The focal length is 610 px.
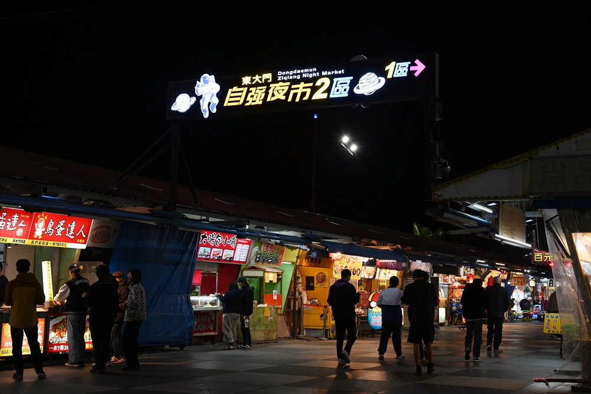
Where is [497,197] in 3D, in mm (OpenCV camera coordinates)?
(3225, 9, 9727)

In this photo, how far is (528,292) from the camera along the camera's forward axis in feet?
161

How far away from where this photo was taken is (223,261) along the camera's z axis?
58.5ft

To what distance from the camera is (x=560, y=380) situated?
923cm

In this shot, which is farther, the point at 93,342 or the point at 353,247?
the point at 353,247

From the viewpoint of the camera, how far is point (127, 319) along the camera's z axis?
1175cm

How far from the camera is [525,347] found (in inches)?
719

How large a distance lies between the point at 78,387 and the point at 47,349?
11.1 feet

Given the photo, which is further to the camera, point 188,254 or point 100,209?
point 188,254

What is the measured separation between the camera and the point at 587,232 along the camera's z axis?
367 inches

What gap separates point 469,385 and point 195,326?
8.59 metres

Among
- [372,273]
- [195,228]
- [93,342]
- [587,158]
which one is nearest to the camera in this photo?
[587,158]

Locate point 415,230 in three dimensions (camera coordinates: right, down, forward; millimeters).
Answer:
(8675, 2399, 44125)

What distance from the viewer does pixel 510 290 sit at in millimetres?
40969

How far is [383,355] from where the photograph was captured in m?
14.8

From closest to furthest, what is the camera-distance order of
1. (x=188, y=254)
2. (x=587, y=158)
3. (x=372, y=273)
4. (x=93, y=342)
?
(x=587, y=158), (x=93, y=342), (x=188, y=254), (x=372, y=273)

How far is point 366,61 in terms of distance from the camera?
12.6 meters

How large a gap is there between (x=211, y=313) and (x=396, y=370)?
6538 mm

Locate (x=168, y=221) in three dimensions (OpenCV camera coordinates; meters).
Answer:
(-2.57, 0.49, 12.32)

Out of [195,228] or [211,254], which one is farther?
[211,254]

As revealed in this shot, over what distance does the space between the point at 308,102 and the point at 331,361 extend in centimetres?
568

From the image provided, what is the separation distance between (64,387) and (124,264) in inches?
181

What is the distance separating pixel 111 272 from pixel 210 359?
9.79 feet
